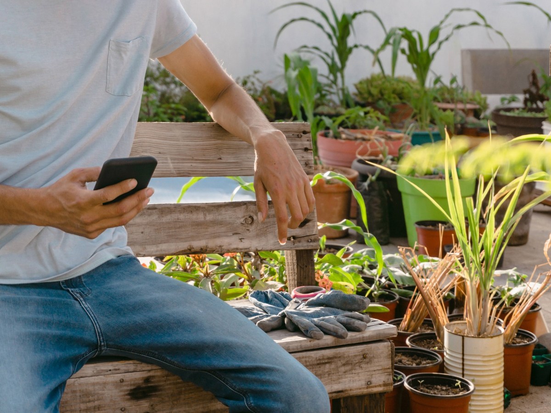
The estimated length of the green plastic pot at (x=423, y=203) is 0.30 metres.
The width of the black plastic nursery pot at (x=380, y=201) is 0.19 metres.
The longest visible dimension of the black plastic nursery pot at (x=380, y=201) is 0.33 metres.
